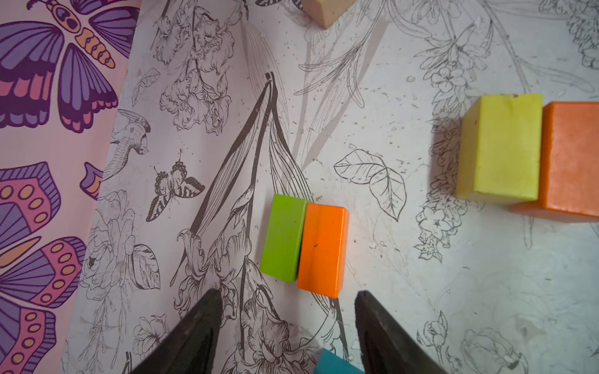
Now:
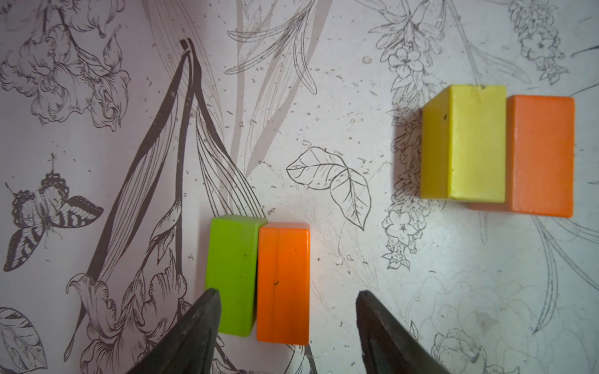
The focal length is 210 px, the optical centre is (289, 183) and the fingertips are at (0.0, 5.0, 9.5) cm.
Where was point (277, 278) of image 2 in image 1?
[316, 242]
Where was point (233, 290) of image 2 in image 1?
[283, 247]
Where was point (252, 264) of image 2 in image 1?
[299, 230]
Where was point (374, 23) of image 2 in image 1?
[419, 49]
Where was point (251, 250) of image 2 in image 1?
[299, 220]
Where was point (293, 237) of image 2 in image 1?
[331, 211]
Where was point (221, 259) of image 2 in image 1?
[277, 223]
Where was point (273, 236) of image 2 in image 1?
[316, 210]
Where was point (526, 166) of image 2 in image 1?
[563, 167]
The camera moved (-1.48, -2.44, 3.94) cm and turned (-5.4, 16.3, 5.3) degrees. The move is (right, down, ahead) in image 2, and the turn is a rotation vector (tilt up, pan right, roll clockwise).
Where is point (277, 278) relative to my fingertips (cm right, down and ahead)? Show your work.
Same point in image 1: (316, 242)
Lens distortion: small
With the camera's turn undone = (316, 242) rotated by (5.4, -16.3, -5.3) degrees = (260, 221)
Parallax in y = 221 - 278 = -57 px
Pixels from centre = 221 - 183 = 38 px
Depth = (focal length · move down - pixels from centre · move ahead) / parallax = (210 · (-2.44) - 38 · 3.94) / (-57) = (-512.4 - 149.72) / (-57) = -662.12 / (-57) = 11.6 cm
Right of the camera ≈ -0.7 cm
Down from the camera ≈ 4.9 cm
Offset = (right, down, depth) - fingertips = (-0.7, 4.9, 11.6) - (0.0, 5.0, 9.5) = (-0.7, -0.1, 2.1) cm
Between the fingers? no
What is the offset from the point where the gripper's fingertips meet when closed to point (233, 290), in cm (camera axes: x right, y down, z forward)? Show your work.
Same point in image 1: (283, 247)
Lens distortion: small
With the camera's turn undone = (283, 247) rotated by (5.4, -16.3, -5.3) degrees = (227, 231)
Parallax in y = 231 - 290 = -59 px
Pixels from centre = 231 - 183 = 48 px
Depth = (focal length · move down - pixels from centre · move ahead) / parallax = (210 · (-2.44) - 48 · 3.94) / (-59) = (-512.4 - 189.12) / (-59) = -701.52 / (-59) = 11.9 cm
Right of the camera ≈ -3.2 cm
Down from the camera ≈ 5.7 cm
Offset = (right, down, depth) - fingertips = (-3.2, 5.7, 11.9) - (0.0, 5.0, 9.5) = (-3.2, 0.7, 2.4) cm
Between the fingers? no
